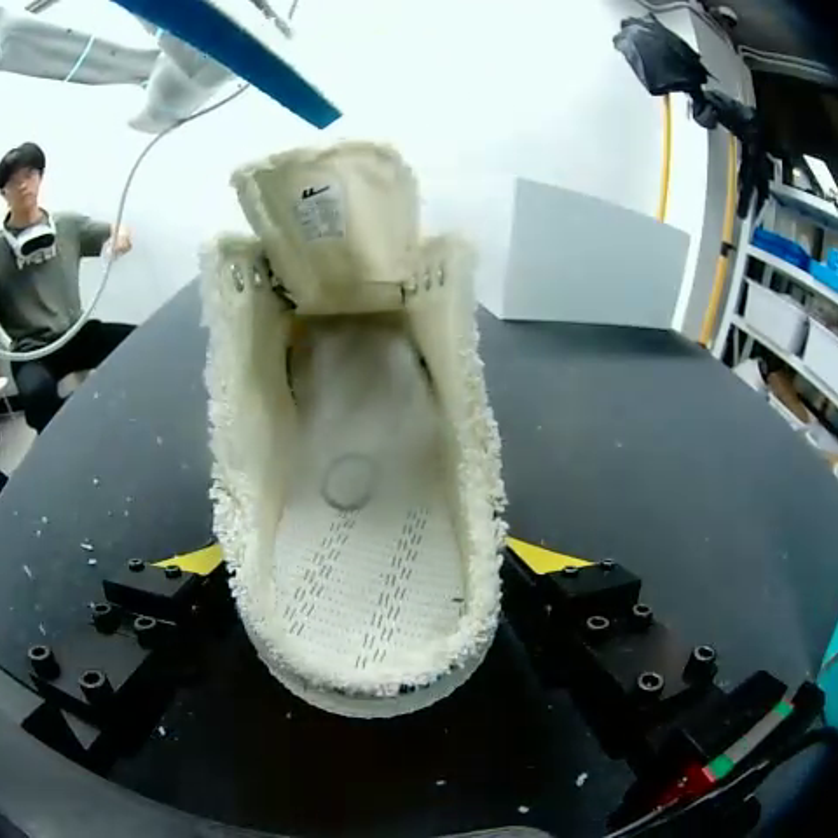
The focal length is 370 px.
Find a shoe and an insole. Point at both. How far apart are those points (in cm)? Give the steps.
Shoe: at (360, 493), depth ≈ 10.7 cm
Insole: at (367, 566), depth ≈ 8.9 cm
Difference across the image ≈ 1.6 cm
Depth difference = 10.7 − 8.9 = 1.8 cm
Distance = √(difference across the image² + depth difference²) = √(1.6² + 1.8²) = 2.4 cm
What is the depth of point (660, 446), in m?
0.179
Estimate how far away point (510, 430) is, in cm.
19.3
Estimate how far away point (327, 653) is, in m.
0.066
